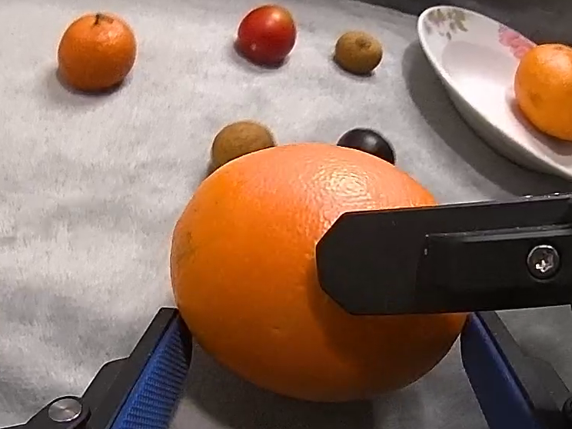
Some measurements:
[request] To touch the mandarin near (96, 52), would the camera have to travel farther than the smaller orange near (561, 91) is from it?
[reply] no
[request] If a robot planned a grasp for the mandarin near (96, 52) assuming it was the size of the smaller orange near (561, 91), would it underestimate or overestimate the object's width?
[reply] overestimate
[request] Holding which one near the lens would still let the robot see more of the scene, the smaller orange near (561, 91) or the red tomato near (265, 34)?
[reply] the red tomato
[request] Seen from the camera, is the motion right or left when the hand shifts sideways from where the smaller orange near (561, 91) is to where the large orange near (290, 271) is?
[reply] left
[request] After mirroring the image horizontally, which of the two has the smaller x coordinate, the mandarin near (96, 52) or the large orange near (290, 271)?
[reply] the large orange
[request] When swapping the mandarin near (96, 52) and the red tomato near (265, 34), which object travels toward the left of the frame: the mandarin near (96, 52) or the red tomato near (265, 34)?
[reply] the red tomato
